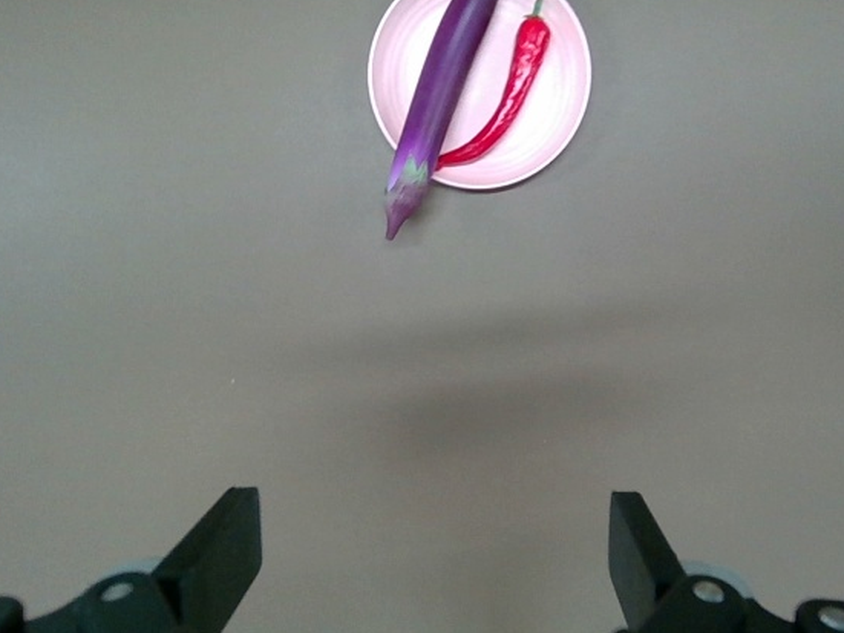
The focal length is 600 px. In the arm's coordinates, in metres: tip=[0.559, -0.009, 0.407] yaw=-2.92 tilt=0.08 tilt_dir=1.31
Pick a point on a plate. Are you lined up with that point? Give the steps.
Plate: at (543, 129)
Spot straight below the gripper: (480, 275)
Gap right in the image: about 0.059 m
Gap up in the image: about 0.135 m
Image right, in the arm's axes = (cos(yaw), sin(yaw)) = (cos(-2.92), sin(-2.92)) = (-0.976, -0.220)
Image up, in the arm's axes = (-sin(yaw), cos(yaw)) = (0.220, -0.976)
Move = gap right * image right + gap up * image up = 0.059 * (-0.976, -0.220) + 0.135 * (0.220, -0.976) = (-0.028, -0.145) m
New position = tip + move = (0.559, -0.009) + (-0.028, -0.145) = (0.531, -0.154) m
Length of the move = sqrt((-0.028)^2 + (-0.145)^2) = 0.148 m
Lined up (within 0.02 m)? 0.148 >= 0.02, so no
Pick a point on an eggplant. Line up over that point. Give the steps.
Eggplant: at (467, 14)
Spot straight below the gripper: (480, 275)
Gap right in the image: about -0.007 m
Gap up in the image: about 0.229 m
Image right, in the arm's axes = (cos(yaw), sin(yaw)) = (cos(-2.92), sin(-2.92)) = (-0.976, -0.220)
Image up, in the arm's axes = (-sin(yaw), cos(yaw)) = (0.220, -0.976)
Move = gap right * image right + gap up * image up = -0.007 * (-0.976, -0.220) + 0.229 * (0.220, -0.976) = (0.057, -0.222) m
New position = tip + move = (0.559, -0.009) + (0.057, -0.222) = (0.616, -0.231) m
Length of the move = sqrt(0.057^2 + (-0.222)^2) = 0.229 m
Already lined up (within 0.02 m)? 0.229 >= 0.02, so no
